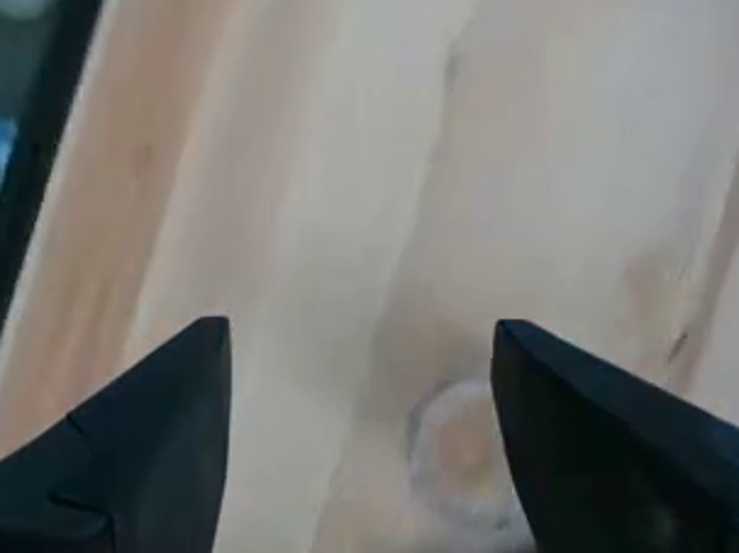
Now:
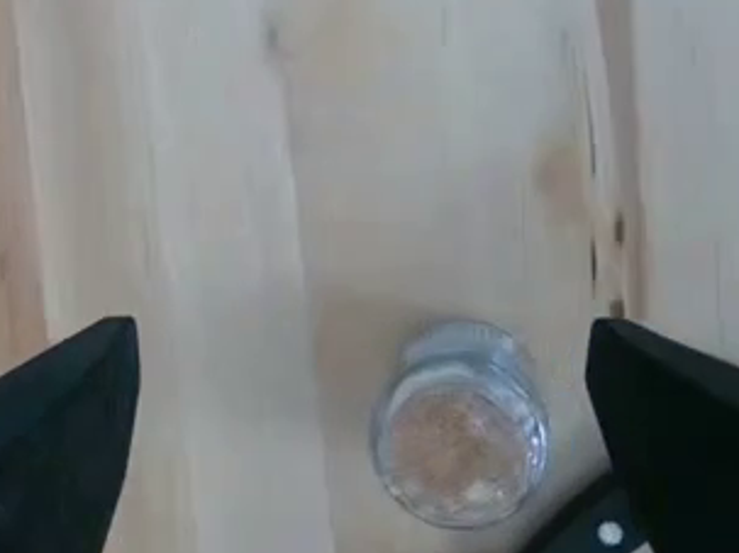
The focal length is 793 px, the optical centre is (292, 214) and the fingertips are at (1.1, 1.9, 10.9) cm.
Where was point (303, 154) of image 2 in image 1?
[439, 173]
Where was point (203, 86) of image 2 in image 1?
[377, 82]
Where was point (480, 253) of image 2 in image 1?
[553, 316]
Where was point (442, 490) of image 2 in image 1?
[458, 477]
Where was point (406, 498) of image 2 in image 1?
[420, 473]
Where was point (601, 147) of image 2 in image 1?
[690, 276]
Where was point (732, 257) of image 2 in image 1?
out of view
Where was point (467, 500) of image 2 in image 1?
[471, 495]
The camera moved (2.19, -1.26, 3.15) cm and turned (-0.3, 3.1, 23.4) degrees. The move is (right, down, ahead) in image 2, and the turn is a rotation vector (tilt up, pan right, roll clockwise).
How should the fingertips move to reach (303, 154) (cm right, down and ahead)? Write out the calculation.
Same point in image 1: (439, 173)
Lens distortion: small
Without the rotation = (439, 173) rotated by (0.3, -3.1, -23.4) degrees = (367, 123)
Disparity in x = 367 − 303 = 64 px
Pixels from centre = 367 − 292 = 75 px
Depth = (focal length × move right − pixels from centre × move ahead) ÷ disparity = (793 × 2.19 − 75 × 3.15) ÷ 64 = (1736.67 − 236.25) ÷ 64 = 1500.42 ÷ 64 = 23.4 cm
Right of the camera = (x − centre x) × depth ÷ focal length = (303 − 292) × 23.4 ÷ 793 = 0.3 cm
Down from the camera = (y − centre y) × depth ÷ focal length = (154 − 214) × 23.4 ÷ 793 = -1.8 cm
From the fingertips = (right, down, depth) − fingertips = (0.3, -1.8, 23.4) − (1.1, 1.9, 10.9) = (-0.8, -3.7, 12.5) cm
Would the fingertips close on that exact spot? no
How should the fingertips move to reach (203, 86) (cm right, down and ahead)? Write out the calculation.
Same point in image 1: (377, 82)
Lens distortion: small
Without the rotation = (377, 82) rotated by (0.3, -3.1, -23.4) degrees = (275, 64)
Disparity in x = 275 − 203 = 72 px
Pixels from centre = 275 − 292 = -17 px
Depth = (focal length × move right − pixels from centre × move ahead) ÷ disparity = (793 × 2.19 − (-17) × 3.15) ÷ 72 = (1736.67 − (-53.55)) ÷ 72 = 1790.22 ÷ 72 = 24.9 cm
Right of the camera = (x − centre x) × depth ÷ focal length = (203 − 292) × 24.9 ÷ 793 = -2.8 cm
Down from the camera = (y − centre y) × depth ÷ focal length = (86 − 214) × 24.9 ÷ 793 = -4.0 cm
From the fingertips = (right, down, depth) − fingertips = (-2.8, -4.0, 24.9) − (1.1, 1.9, 10.9) = (-3.9, -5.9, 14.0) cm
Would the fingertips close on that exact spot? no
